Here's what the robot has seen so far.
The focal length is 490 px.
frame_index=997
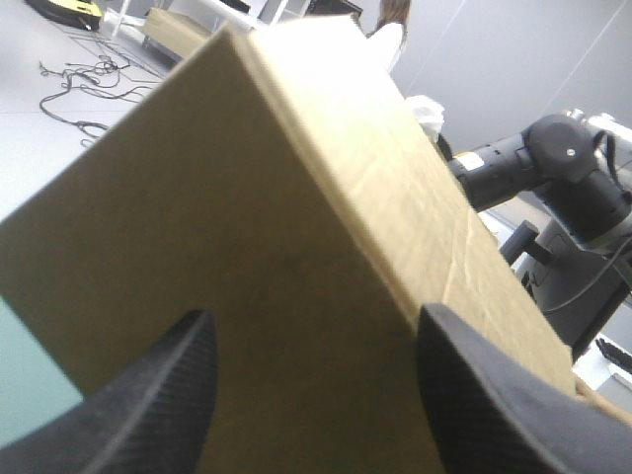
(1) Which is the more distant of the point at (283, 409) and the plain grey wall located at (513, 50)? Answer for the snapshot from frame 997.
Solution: plain grey wall located at (513, 50)
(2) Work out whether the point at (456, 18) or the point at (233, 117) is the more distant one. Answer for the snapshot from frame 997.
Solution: point at (456, 18)
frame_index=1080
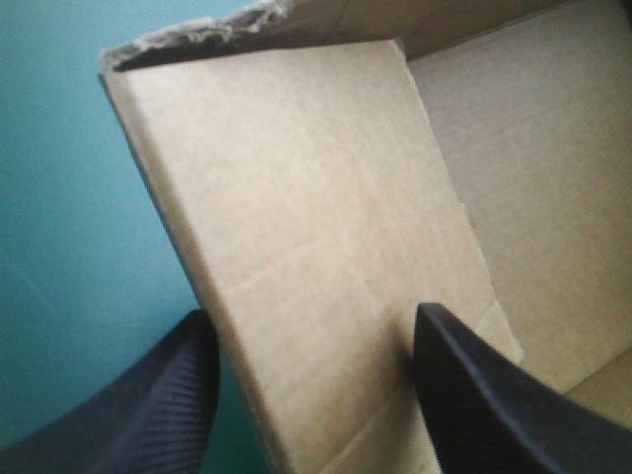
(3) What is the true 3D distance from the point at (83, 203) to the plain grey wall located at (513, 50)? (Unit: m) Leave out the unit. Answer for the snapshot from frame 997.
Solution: 3.61
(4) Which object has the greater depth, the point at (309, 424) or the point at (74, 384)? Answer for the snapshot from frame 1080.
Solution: point at (74, 384)
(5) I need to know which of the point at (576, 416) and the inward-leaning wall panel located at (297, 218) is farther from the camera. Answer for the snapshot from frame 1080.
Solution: inward-leaning wall panel located at (297, 218)
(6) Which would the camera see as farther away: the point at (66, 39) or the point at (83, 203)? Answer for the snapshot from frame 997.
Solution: point at (66, 39)
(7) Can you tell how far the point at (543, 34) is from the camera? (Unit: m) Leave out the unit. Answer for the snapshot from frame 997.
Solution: 3.19
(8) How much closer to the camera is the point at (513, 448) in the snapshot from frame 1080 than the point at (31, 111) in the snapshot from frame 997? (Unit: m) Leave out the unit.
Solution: 2.68
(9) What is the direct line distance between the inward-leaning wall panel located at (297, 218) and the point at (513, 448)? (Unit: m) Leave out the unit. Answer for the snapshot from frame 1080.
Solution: 0.06
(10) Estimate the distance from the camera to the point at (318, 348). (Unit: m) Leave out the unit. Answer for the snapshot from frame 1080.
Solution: 0.11
